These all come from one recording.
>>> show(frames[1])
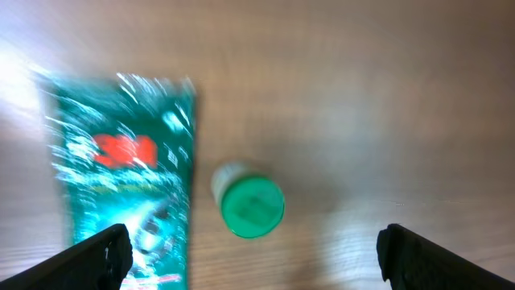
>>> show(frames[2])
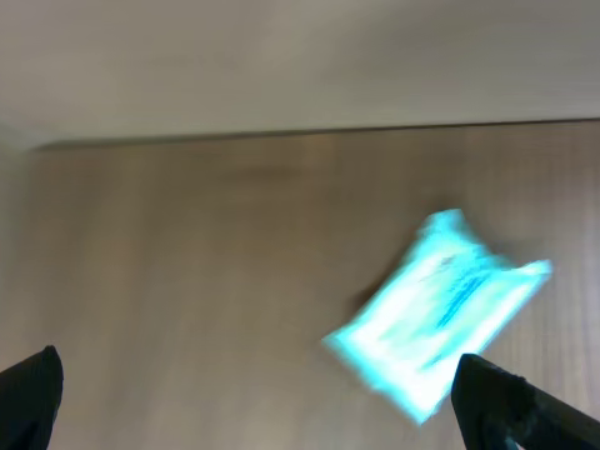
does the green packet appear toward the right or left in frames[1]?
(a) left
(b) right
(a)
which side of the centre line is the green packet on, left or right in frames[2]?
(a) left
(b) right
(b)
